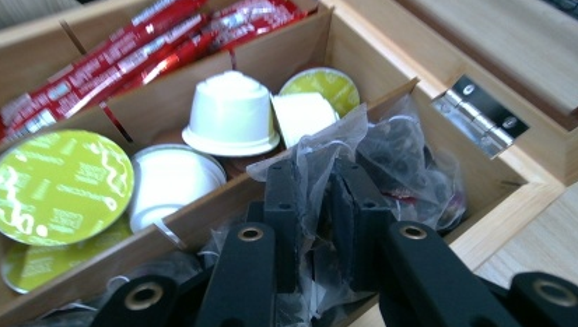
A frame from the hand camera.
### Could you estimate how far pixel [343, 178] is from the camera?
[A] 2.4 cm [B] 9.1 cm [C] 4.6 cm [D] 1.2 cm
B

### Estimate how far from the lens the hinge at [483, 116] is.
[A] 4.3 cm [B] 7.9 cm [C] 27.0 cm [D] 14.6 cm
D

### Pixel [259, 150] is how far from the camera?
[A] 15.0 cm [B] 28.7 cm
A

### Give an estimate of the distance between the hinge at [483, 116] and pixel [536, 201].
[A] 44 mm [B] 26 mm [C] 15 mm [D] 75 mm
A

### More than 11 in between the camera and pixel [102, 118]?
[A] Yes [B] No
B

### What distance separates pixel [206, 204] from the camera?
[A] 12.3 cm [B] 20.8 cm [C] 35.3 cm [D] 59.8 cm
A

